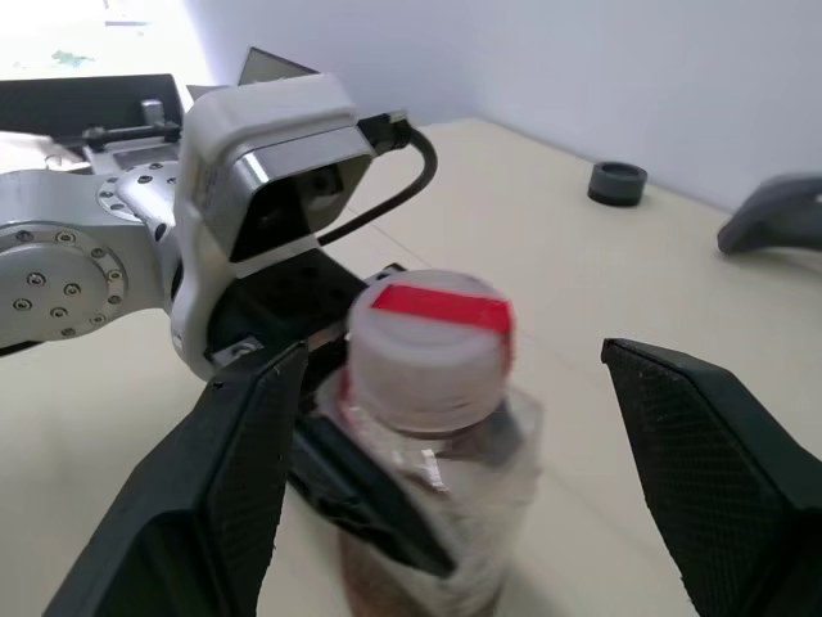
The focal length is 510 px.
What's the distance to the cap seen at x=429, y=346 from the camera position? Answer in a sentence. It's 0.109 m away.
Quick check: width of the cap seen at x=429, y=346? Answer in a sentence. I'd put it at 0.037 m.
What is the Euclidean distance between the cap seen at x=429, y=346 and the bottle seen at x=424, y=397? Tell me briefly. Around 0.011 m, point to point.
Can you tell how far the bottle is from the camera? Answer in a sentence. The camera is 0.110 m from the bottle.
